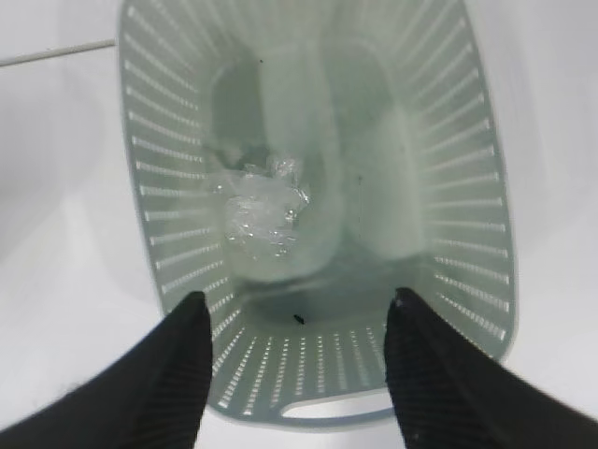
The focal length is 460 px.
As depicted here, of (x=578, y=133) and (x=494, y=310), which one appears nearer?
(x=494, y=310)

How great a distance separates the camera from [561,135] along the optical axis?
0.913ft

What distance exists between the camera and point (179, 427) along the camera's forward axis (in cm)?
9.1

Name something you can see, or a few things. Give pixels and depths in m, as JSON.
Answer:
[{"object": "basket", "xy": [467, 215], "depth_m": 0.232}]

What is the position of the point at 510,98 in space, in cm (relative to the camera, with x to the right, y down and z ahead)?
(12.7, -6.5, 27.9)

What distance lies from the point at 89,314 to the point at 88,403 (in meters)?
0.247

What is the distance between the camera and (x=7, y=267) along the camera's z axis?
0.966 ft

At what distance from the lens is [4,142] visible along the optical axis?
0.964 feet

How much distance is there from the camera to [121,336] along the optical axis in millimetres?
292

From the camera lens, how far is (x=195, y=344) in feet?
0.330

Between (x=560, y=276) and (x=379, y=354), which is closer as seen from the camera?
(x=379, y=354)

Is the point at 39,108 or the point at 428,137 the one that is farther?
the point at 39,108

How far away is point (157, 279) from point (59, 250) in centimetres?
12.9

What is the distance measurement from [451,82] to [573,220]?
0.411ft

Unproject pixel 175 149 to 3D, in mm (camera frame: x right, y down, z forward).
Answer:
(-68, -31, 248)

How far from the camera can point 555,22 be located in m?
0.278

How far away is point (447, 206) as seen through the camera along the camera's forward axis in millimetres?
256

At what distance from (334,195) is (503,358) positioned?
0.134 meters
